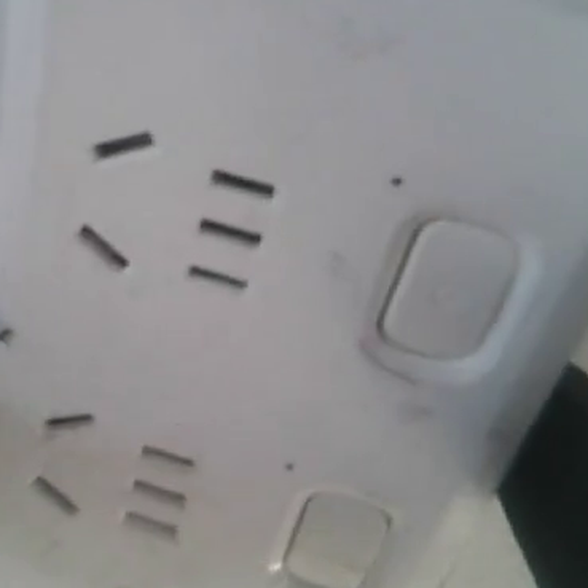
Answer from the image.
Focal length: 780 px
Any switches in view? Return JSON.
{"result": true}

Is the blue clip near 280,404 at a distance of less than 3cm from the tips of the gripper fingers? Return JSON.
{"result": null}

